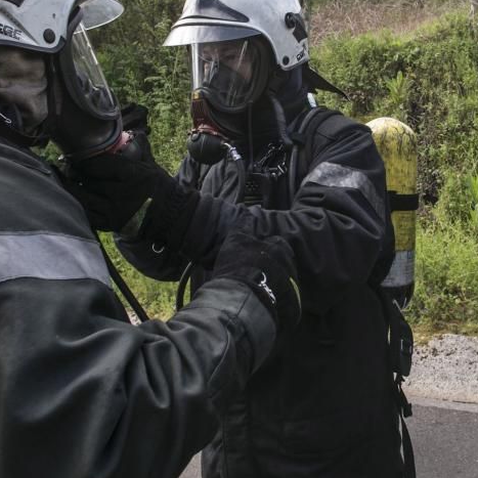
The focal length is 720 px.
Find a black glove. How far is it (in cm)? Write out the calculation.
Location: (131, 191)
Endpoints: (67, 167), (191, 214)
Size in the image = √((191 - 67)² + (214 - 167)²) = 133 px
Real size ≈ 18.3 cm
Distance from the camera = focal length × real size / size in the image = 720 × 18.3 / 133 = 99.1 cm
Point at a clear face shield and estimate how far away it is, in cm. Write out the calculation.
Location: (82, 98)
Endpoints: (75, 13), (89, 156)
Size in the image = √((89 - 75)² + (156 - 13)²) = 144 px
Real size ≈ 18.1 cm
Distance from the camera = focal length × real size / size in the image = 720 × 18.1 / 144 = 90.5 cm
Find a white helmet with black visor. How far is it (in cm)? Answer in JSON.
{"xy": [239, 33], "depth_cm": 122.7}
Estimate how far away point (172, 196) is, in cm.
101.5
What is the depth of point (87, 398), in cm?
61.9
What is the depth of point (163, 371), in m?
0.687
